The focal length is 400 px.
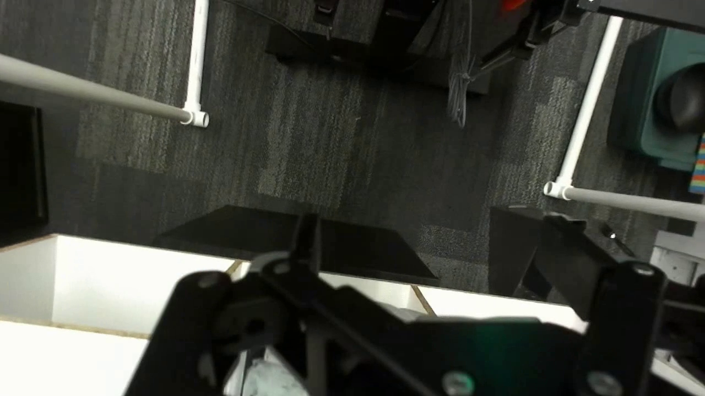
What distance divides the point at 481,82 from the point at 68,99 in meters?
1.124

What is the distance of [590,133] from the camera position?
1.197 m

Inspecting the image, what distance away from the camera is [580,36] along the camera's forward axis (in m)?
1.165

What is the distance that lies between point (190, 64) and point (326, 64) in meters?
0.361

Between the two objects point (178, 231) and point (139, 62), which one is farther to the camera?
point (139, 62)

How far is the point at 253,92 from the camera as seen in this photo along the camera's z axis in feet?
3.698

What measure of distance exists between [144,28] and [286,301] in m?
1.229

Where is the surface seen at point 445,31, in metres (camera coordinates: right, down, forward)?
(0.249, -0.458, 1.097)

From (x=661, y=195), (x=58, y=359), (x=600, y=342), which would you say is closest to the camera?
(x=600, y=342)

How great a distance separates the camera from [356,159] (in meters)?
1.163

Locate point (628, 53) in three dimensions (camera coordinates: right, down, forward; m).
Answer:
(0.781, -0.418, 1.153)

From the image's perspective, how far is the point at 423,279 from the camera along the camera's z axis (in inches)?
28.62

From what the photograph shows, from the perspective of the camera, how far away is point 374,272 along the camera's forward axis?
72.3 cm

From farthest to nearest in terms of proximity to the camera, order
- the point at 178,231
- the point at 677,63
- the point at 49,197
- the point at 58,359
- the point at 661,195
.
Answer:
1. the point at 661,195
2. the point at 49,197
3. the point at 677,63
4. the point at 178,231
5. the point at 58,359

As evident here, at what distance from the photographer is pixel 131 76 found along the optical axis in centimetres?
110.3

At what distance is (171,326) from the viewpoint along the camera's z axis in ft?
0.294

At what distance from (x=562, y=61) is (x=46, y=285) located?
132.5 cm

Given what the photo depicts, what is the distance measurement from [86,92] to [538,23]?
0.670m

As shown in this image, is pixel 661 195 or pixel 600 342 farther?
pixel 661 195

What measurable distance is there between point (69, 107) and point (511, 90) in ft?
4.060

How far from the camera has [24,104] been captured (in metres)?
1.099

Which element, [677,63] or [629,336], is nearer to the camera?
[629,336]

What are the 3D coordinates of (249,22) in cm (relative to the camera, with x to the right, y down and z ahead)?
(-28.4, -48.4, 110.3)
